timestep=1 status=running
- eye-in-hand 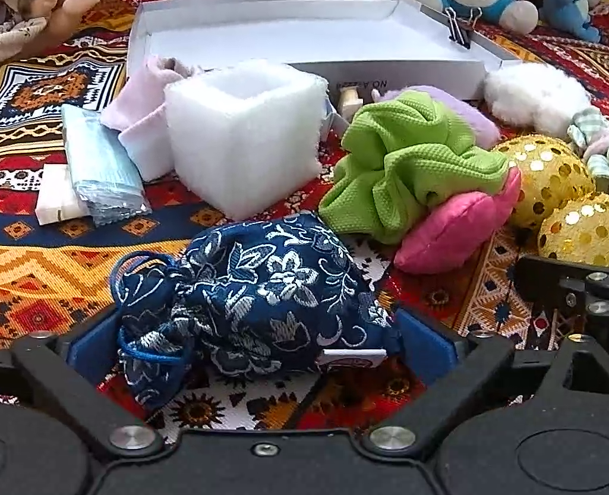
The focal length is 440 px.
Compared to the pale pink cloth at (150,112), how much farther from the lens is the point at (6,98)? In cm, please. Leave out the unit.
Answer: 8
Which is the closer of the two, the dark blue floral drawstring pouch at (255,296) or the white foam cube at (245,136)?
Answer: dark blue floral drawstring pouch
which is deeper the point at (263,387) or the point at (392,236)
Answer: point at (392,236)
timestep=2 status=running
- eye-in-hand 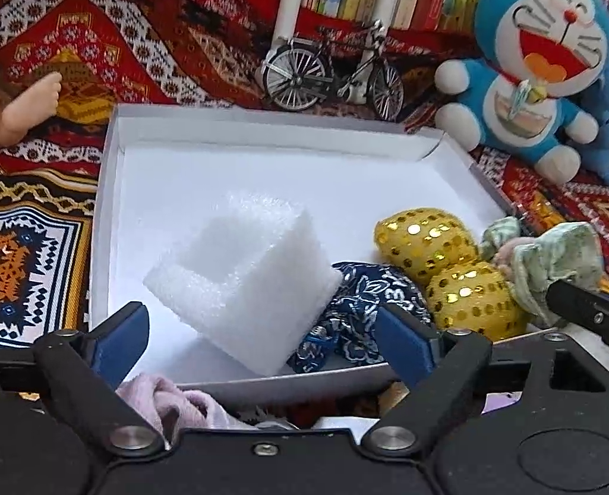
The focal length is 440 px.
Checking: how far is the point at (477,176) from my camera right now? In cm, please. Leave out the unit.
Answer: 36
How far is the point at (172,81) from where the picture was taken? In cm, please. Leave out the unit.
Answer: 40
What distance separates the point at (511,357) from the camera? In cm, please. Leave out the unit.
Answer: 9
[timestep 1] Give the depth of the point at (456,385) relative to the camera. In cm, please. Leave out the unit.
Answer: 8
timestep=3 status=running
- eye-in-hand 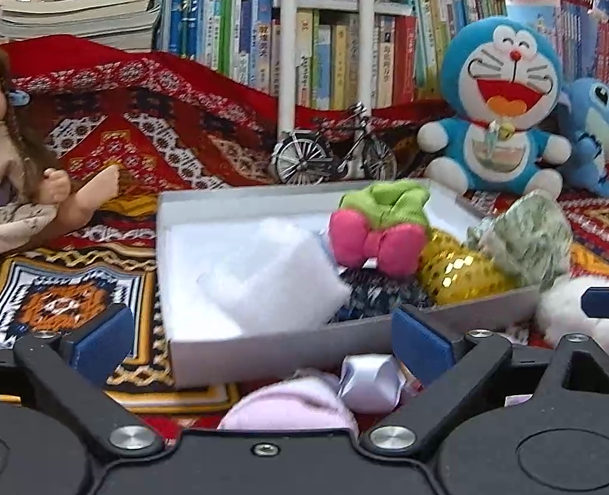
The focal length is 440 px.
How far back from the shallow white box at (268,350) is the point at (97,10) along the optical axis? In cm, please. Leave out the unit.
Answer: 17
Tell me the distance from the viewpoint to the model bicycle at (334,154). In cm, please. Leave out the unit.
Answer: 59
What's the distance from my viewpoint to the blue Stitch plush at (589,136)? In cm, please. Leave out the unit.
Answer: 54
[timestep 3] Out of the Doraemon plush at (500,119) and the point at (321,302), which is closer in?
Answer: point at (321,302)
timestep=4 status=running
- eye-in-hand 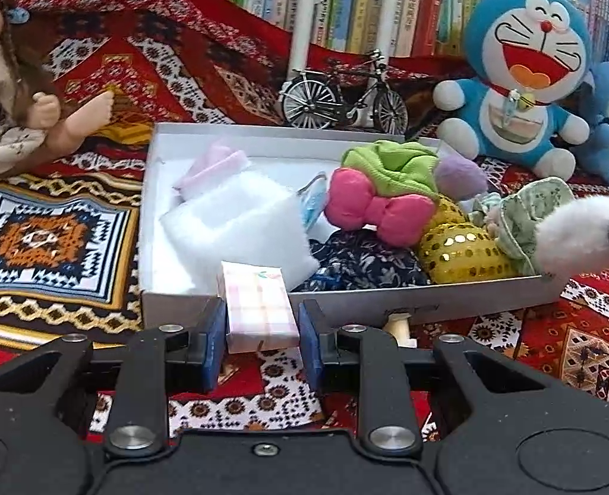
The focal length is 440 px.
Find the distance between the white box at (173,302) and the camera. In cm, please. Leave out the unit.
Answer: 20
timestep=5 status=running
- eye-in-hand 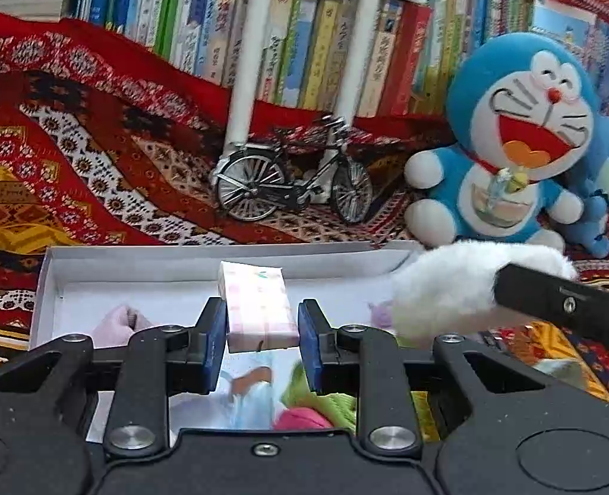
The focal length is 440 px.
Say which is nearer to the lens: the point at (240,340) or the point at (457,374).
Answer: point at (457,374)
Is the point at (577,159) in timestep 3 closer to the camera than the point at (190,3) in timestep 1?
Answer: no
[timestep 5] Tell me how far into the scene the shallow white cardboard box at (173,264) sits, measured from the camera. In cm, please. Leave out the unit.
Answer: 30
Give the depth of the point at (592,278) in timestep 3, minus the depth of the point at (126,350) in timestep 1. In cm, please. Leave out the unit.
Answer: 16
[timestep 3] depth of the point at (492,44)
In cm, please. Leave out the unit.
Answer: 47
